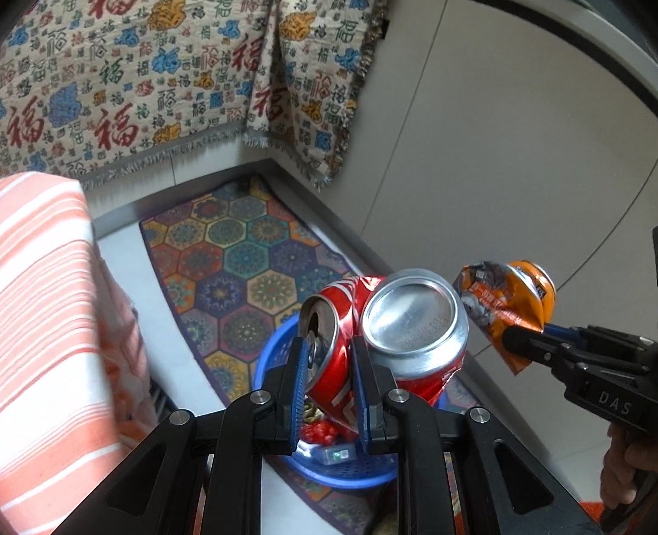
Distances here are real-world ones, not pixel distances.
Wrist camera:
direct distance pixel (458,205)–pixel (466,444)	18.7 inches
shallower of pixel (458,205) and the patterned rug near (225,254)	pixel (458,205)
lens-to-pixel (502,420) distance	19.7 inches
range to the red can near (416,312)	4.9 inches
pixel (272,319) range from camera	24.2 inches
